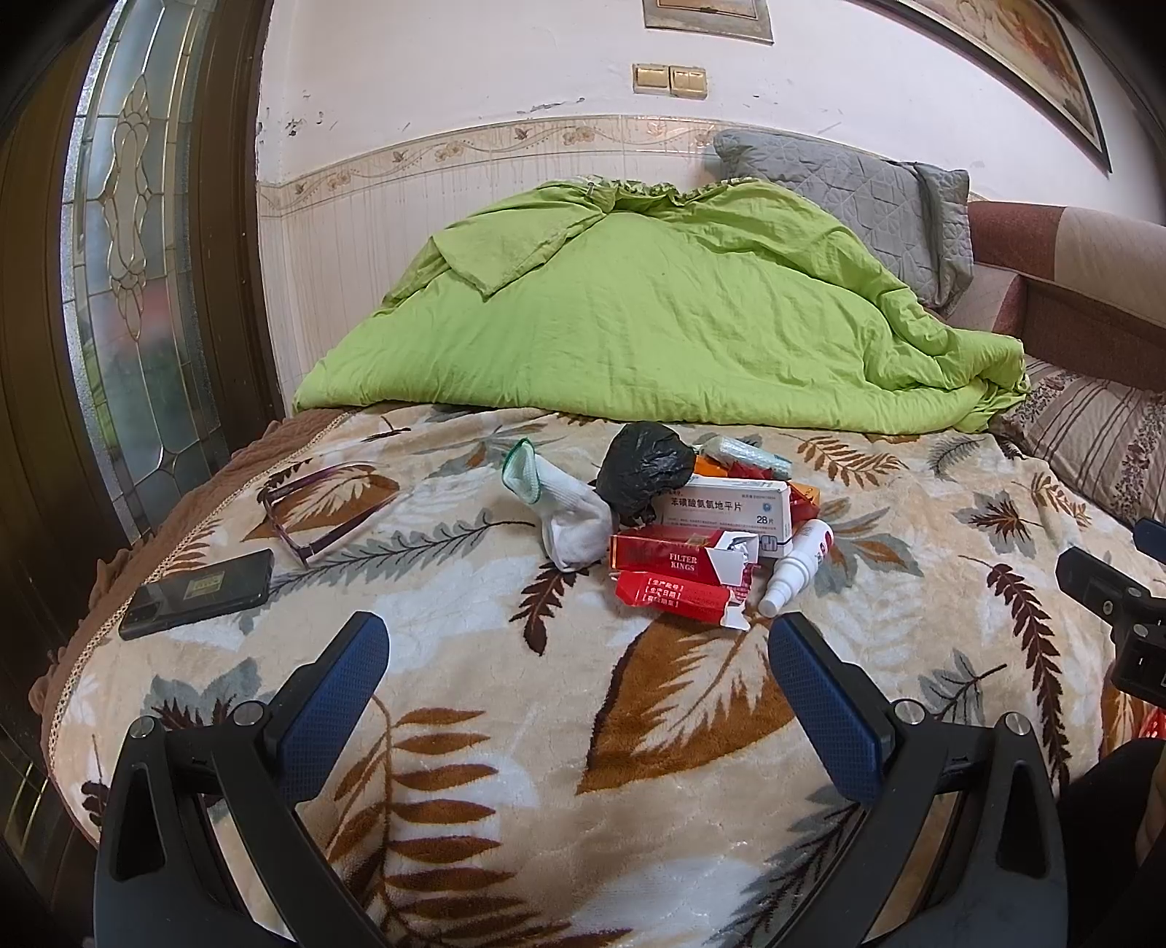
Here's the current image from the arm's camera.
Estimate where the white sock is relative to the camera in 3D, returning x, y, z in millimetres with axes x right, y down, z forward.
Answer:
(-8, 23, 312)
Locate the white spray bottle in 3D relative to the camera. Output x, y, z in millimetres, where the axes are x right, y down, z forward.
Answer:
(144, 56, 276)
